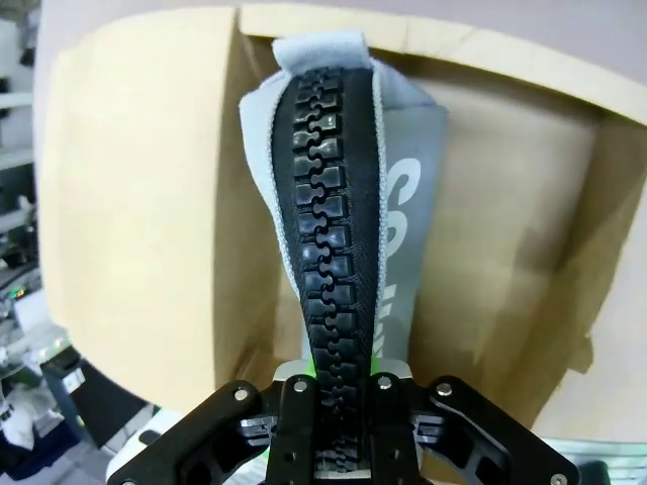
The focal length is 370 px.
Prompt: Depth check: which is nearer the camera, point (x=385, y=395) or point (x=78, y=158)?
a. point (x=78, y=158)
b. point (x=385, y=395)
Response: b.

Prompt: Quick check: how far is point (x=385, y=395) from point (x=474, y=285)?
a. 122.2 centimeters
b. 29.8 centimeters
c. 14.7 centimeters
d. 60.3 centimeters
Response: c.

Prompt: i need the depth for point (x=474, y=285)
a. 45.6 centimeters
b. 22.2 centimeters
Response: b.

Prompt: Which is nearer to us in this shot, point (x=352, y=328) or point (x=34, y=284)?
a. point (x=352, y=328)
b. point (x=34, y=284)
Response: a.

Prompt: In this image, is point (x=51, y=371) over 61 centimeters away from the camera?
a. Yes
b. No
Response: a.

Prompt: How far does point (x=50, y=140) lie from the point of view of this shot?
a. 10.6 centimeters
b. 21.2 centimeters
c. 15.0 centimeters
Response: b.

Prompt: what's the real distance point (x=50, y=140) to point (x=352, y=328)
a. 26.1 centimeters
b. 14.0 centimeters
Response: a.

Prompt: Calculate the distance from point (x=51, y=371) to point (x=78, y=158).
a. 387.3 centimeters
b. 181.6 centimeters
c. 85.1 centimeters
Response: b.

